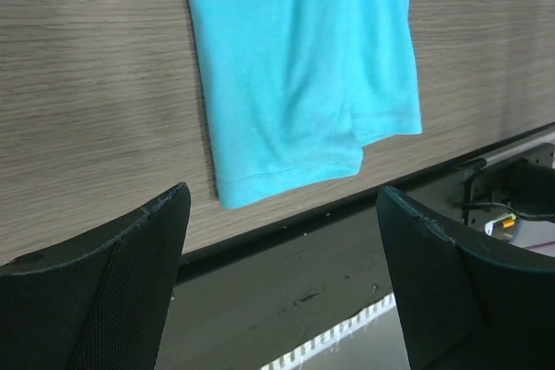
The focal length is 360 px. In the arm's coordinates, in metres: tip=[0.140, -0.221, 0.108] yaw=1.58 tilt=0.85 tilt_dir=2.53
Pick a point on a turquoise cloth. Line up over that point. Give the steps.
Turquoise cloth: pixel (306, 60)
Going straight down, the gripper lands at: (204, 153)
Gap right in the image ≈ 0.068 m
Gap up in the image ≈ 0.057 m
Image right, in the arm's axes = (cos(yaw), sin(yaw)) = (cos(1.58), sin(1.58)) = (-0.009, 1.000)
Image up, in the arm's axes = (-sin(yaw), cos(yaw)) = (-1.000, -0.009)
Move = gap right × image right + gap up × image up = 0.068 × (-0.009, 1.000) + 0.057 × (-1.000, -0.009) = (-0.058, 0.067) m
Goal = tip + move = (0.140, -0.221) + (-0.058, 0.067) = (0.082, -0.154) m
Length of the move = √((-0.058)² + 0.067²) = 0.089 m
Lined up already (within 0.02 m)? 0.089 ≥ 0.02, so no
